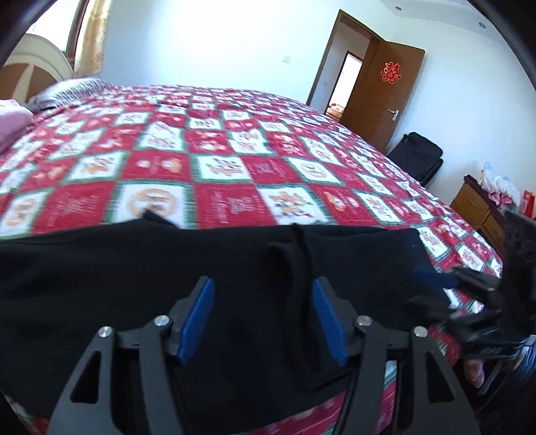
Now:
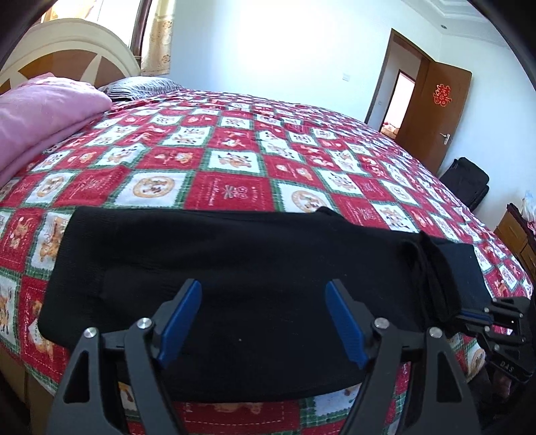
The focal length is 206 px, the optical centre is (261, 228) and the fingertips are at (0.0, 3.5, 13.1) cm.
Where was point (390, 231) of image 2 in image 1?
[263, 228]
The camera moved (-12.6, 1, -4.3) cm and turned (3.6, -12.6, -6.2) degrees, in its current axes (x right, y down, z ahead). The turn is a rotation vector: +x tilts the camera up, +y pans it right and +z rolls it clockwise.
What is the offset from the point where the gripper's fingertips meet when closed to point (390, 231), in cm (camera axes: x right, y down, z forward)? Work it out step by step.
In image 1: (263, 228)
Lens distortion: too large to triangulate
Depth by eye ~ 22.0 cm
Right of the camera ~ 16.0 cm
Down from the camera ~ 0.4 cm
Offset = (right, down, depth) - fingertips = (16.0, 0.4, 22.0) - (0.0, 3.5, 13.1) = (16.0, -3.1, 8.9) cm
Would closing now pinch that exact spot? no
